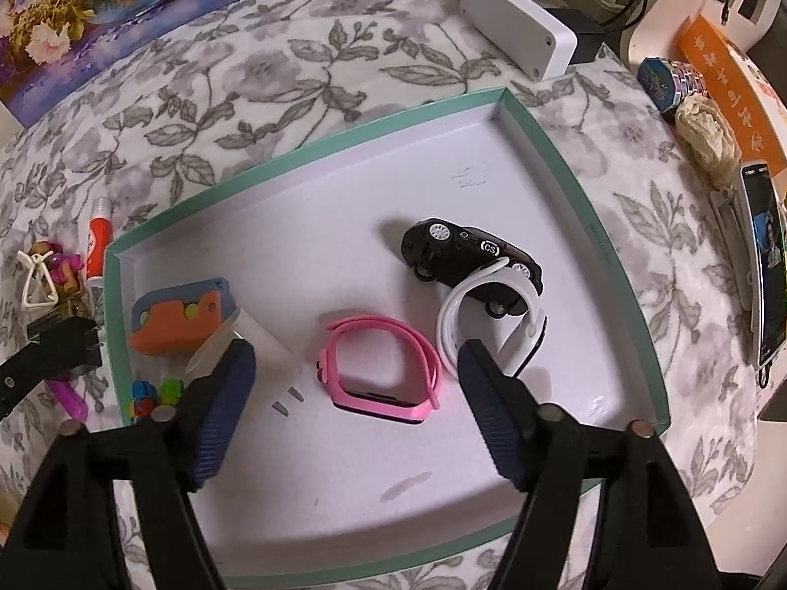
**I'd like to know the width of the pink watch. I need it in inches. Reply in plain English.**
roughly 2.4 inches

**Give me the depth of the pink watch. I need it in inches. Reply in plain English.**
Looks like 5.9 inches.

